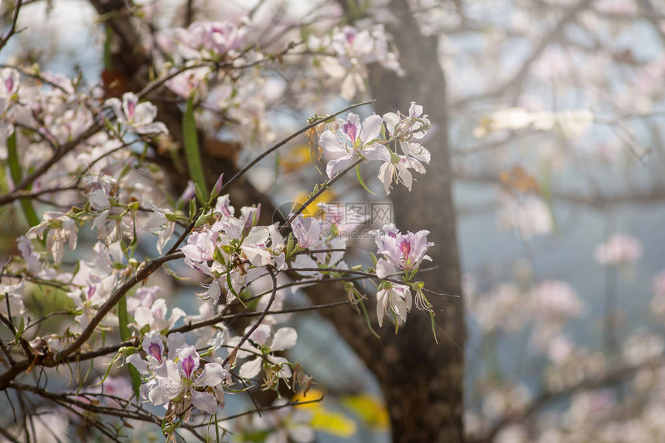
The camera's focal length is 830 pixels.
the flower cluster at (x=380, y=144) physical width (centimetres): 13.1
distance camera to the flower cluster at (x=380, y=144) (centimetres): 105.3
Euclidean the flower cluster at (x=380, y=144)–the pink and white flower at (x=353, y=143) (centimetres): 3.5
